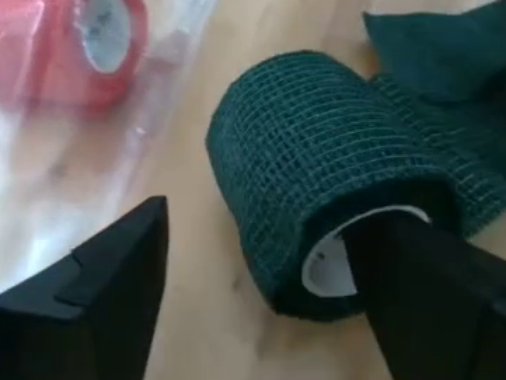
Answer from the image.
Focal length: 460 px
[request] If a bug swapped left and right in a detector, which object would it wrongly call the right one, the red roll at x=48, y=28 or the dark green bandage roll at x=323, y=190?
[reply] the red roll
[request] Of the dark green bandage roll at x=323, y=190 and the red roll at x=48, y=28, is the red roll at x=48, y=28 the one that isn't nearer the camera?
[reply] yes
[request] Which side of the red roll at x=48, y=28, right or left in the camera view, faces away from the dark green bandage roll at x=323, y=190?
[reply] left
[request] If the red roll at x=48, y=28 and the dark green bandage roll at x=323, y=190 were towed in a line straight toward the camera, would the dark green bandage roll at x=323, y=190 be in front?
[reply] yes
